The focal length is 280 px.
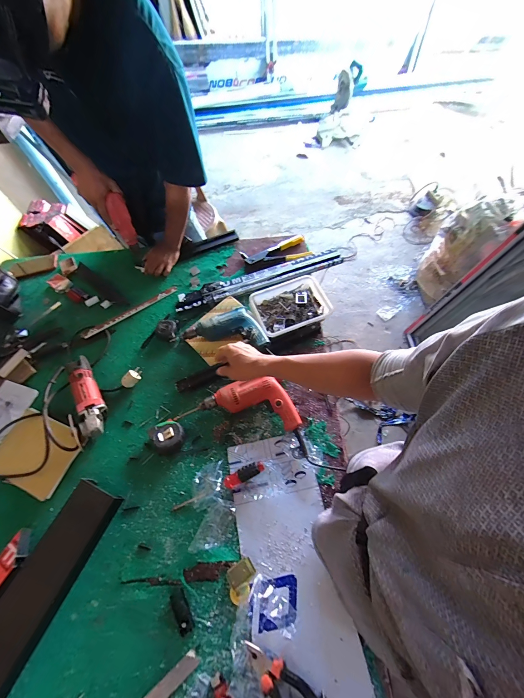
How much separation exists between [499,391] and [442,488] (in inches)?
3.60

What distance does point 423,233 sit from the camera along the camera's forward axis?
2.166 m

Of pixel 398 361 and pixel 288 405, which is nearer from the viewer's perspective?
pixel 398 361

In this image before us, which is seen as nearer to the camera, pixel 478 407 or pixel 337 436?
pixel 478 407

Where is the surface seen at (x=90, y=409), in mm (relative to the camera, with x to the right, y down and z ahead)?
(-440, 155, 712)

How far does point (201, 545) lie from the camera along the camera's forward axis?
1.970 feet

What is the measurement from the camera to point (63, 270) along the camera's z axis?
105.1cm

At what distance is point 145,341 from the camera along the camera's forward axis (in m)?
0.878

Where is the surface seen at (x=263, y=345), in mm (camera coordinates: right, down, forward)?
(4, -11, 764)

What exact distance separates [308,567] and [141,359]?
2.235 ft

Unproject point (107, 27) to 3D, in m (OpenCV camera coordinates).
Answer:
(-0.298, -0.620, 0.536)

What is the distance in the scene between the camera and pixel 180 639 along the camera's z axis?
0.537 meters

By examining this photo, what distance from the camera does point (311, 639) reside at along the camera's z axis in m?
0.522

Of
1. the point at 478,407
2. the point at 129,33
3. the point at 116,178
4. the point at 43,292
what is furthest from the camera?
the point at 43,292

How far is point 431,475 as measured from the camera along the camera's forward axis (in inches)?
9.94

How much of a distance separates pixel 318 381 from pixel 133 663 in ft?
2.112

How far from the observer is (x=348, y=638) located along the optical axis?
1.727 ft

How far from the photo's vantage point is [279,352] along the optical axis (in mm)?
817

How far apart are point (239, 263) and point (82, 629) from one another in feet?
3.373

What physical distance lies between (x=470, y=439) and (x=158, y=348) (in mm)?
808

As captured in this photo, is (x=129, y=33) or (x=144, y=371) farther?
(x=144, y=371)

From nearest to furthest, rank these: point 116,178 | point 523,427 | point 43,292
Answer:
point 523,427
point 116,178
point 43,292

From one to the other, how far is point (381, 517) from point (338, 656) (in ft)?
1.321
